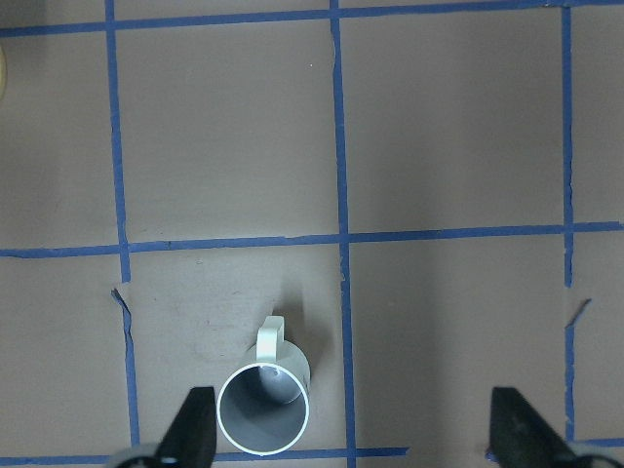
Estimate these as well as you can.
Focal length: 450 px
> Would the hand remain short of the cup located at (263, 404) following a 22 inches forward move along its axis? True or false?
False
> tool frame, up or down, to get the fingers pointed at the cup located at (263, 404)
Down
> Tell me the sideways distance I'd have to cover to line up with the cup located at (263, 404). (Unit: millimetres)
69 millimetres left
